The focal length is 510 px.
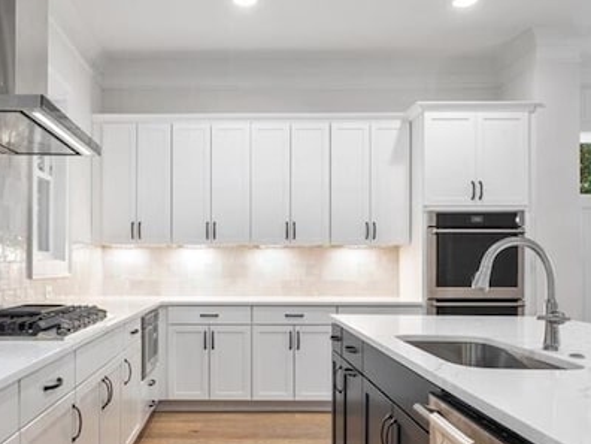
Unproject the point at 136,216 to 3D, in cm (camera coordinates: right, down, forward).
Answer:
(-145, -5, 455)

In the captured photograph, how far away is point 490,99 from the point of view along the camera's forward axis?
17.4ft

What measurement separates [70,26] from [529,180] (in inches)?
154

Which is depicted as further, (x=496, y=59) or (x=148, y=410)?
(x=496, y=59)

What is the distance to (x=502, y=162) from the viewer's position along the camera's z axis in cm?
465

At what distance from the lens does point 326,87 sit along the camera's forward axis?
203 inches

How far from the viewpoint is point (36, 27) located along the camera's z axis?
2508mm

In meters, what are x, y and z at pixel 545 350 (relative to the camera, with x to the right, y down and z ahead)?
(0.85, 0.45, 1.88)

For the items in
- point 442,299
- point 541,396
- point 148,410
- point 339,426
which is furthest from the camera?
point 442,299

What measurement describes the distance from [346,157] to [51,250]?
8.74 feet

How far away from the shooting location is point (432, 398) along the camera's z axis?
1511 mm

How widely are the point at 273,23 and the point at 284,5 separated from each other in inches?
12.1

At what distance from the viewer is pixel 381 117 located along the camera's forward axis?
15.9 feet

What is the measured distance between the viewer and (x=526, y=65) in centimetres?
491

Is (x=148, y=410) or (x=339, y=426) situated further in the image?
(x=148, y=410)

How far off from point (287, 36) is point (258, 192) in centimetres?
135

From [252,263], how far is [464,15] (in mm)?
2725

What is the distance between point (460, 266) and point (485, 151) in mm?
994

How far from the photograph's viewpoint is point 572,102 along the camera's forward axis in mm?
4794

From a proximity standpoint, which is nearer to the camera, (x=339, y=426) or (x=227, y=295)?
(x=339, y=426)

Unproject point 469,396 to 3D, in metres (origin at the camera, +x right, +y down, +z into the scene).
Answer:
(0.41, 0.42, 1.27)

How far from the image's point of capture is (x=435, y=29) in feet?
15.2

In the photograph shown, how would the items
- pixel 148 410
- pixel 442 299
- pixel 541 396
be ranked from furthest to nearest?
pixel 442 299 → pixel 148 410 → pixel 541 396
